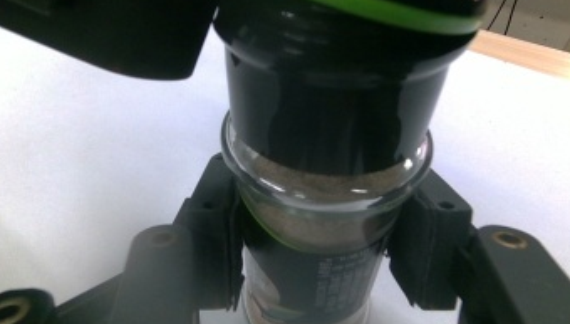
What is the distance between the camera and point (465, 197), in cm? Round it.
16

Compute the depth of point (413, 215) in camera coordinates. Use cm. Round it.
7

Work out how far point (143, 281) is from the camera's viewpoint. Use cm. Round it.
5

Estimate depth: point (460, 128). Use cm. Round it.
20

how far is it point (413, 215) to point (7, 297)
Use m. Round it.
0.07

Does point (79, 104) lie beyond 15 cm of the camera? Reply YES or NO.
YES.

